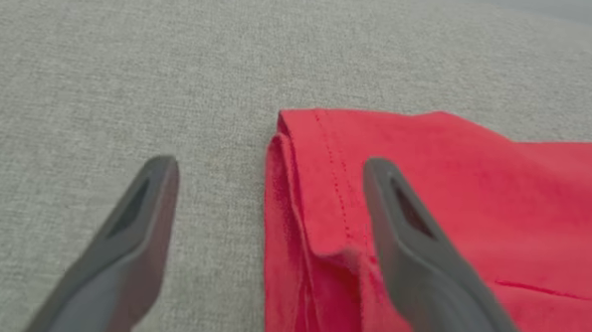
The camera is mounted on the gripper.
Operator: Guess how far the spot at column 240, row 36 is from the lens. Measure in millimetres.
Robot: 246 millimetres
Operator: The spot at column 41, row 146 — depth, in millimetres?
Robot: 170 millimetres
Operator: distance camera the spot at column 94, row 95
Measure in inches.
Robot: 7.6 inches
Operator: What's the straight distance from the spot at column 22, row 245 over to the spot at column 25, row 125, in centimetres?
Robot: 5.3 centimetres
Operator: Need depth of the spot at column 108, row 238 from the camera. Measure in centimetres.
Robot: 8.2 centimetres
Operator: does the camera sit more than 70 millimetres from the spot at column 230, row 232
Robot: Yes
